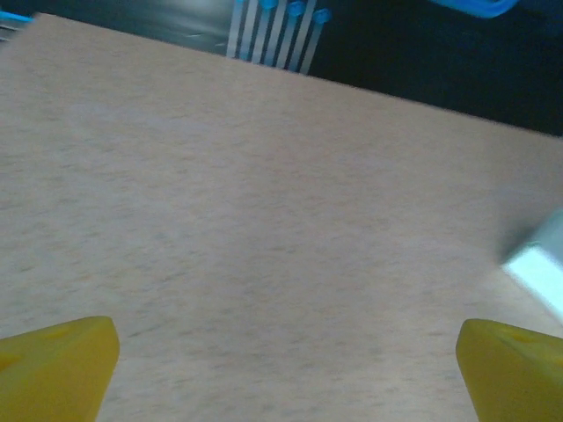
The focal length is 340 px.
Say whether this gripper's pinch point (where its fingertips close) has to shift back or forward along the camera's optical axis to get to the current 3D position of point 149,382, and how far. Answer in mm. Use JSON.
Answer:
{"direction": "forward", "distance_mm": 120}

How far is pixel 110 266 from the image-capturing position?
0.25 metres

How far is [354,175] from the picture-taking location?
397mm

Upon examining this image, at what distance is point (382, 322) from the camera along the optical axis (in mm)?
284

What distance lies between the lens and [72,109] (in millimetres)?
347

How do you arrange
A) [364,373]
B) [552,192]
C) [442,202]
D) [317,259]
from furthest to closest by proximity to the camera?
1. [552,192]
2. [442,202]
3. [317,259]
4. [364,373]

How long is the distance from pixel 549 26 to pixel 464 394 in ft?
1.67

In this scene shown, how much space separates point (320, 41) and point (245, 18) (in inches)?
4.25

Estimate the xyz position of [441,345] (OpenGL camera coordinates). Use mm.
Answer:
(134, -113, -284)

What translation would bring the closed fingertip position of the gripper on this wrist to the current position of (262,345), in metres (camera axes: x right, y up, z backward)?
(-0.015, -0.063, -0.153)

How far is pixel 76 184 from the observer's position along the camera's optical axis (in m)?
0.29

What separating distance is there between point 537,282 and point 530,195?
0.587 feet

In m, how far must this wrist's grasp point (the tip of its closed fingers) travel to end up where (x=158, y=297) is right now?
0.18

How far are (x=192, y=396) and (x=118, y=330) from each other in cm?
6.6

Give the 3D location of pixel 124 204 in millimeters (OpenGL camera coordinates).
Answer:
(-134, 5, -292)

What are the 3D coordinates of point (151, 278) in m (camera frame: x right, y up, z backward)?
(-0.098, -0.051, -0.257)

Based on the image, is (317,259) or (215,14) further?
(215,14)

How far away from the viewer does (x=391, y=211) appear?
0.37 meters

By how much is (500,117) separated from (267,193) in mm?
484

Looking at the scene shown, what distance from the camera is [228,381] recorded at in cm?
22.5

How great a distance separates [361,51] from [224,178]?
30.5cm

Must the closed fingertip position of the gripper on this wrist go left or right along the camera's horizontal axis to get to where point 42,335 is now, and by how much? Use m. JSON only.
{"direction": "left", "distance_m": 0.056}

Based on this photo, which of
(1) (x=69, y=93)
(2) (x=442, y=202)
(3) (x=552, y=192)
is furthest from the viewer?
(3) (x=552, y=192)

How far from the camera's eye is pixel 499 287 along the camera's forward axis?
13.52 inches

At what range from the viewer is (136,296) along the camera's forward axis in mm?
245

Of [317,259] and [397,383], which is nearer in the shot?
[397,383]

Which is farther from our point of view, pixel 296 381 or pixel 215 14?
pixel 215 14
